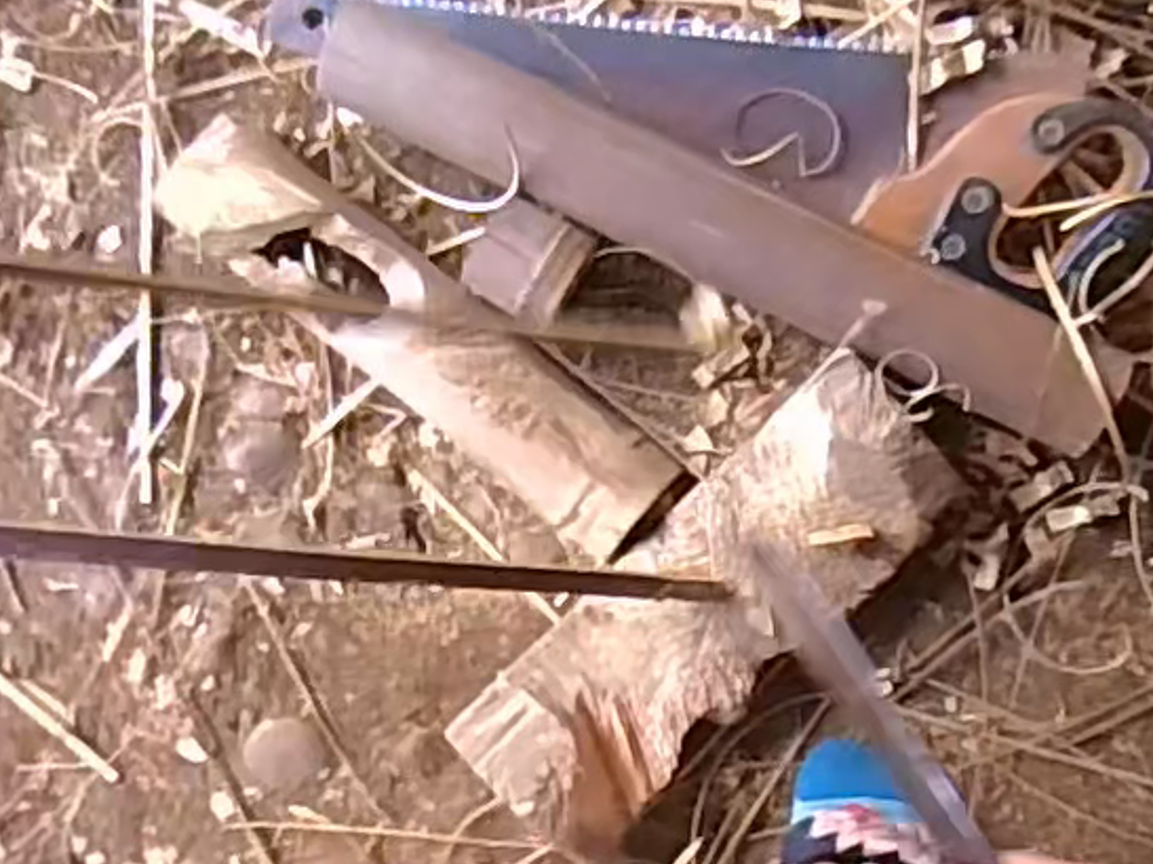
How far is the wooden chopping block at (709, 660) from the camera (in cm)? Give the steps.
Endpoints: (502, 802), (910, 413)
Real span ≈ 30.0 cm
Span in the image = √((910 − 502)² + (802 − 413)²) = 564 px
Focal length ≈ 1260 px
Distance = focal length × real span ÷ span in the image = 1260 × 30.0 ÷ 564 = 67.0 cm
